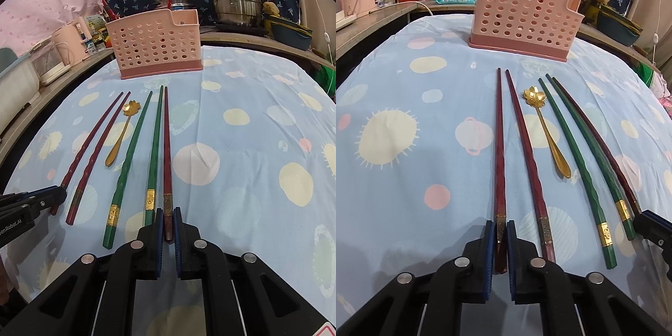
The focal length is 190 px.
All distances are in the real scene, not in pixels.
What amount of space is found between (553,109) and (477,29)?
0.18 metres

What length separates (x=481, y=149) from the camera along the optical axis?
0.16 m

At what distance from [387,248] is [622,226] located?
7.66 inches

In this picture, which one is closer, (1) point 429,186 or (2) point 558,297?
(2) point 558,297

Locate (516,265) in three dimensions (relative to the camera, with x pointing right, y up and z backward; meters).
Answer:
(0.006, -0.042, -0.073)

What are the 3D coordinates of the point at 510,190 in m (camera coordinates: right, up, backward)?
(0.005, -0.017, -0.143)

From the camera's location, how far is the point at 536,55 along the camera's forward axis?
0.929ft

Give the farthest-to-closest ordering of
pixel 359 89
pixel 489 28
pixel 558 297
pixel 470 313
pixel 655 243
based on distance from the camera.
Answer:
pixel 489 28 → pixel 359 89 → pixel 655 243 → pixel 470 313 → pixel 558 297

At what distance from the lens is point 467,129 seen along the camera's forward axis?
0.17 m

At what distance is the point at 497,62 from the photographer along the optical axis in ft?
0.80

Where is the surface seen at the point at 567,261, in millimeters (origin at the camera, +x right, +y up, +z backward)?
(47, -68, -121)

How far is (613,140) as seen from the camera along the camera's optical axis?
8.03 inches

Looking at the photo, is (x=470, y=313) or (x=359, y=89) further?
(x=359, y=89)

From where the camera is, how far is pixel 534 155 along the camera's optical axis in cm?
16.6

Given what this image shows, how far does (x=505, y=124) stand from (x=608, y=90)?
230 mm

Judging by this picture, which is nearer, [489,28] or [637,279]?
[637,279]

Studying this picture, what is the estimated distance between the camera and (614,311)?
44 millimetres

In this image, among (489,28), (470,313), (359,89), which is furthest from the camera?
(489,28)

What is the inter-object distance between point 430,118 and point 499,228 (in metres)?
0.12

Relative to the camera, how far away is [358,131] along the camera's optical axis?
0.14 meters

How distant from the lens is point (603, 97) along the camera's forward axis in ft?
0.84

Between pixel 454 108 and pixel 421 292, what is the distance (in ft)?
0.54

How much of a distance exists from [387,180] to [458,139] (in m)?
0.07
